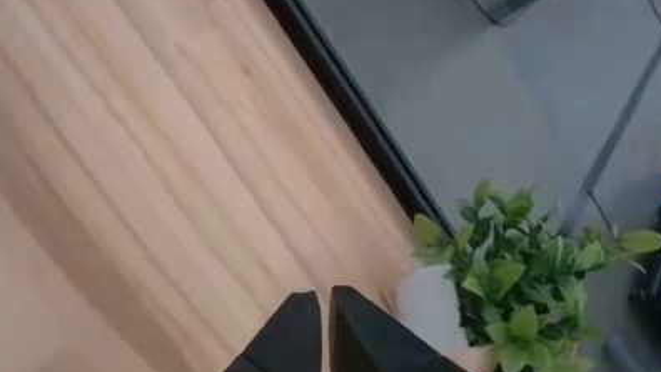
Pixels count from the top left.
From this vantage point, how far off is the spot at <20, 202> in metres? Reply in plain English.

Estimated at 0.29m.

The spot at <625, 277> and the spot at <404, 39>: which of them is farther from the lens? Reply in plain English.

The spot at <625, 277>.

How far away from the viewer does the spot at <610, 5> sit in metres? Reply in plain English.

That's 3.73m.

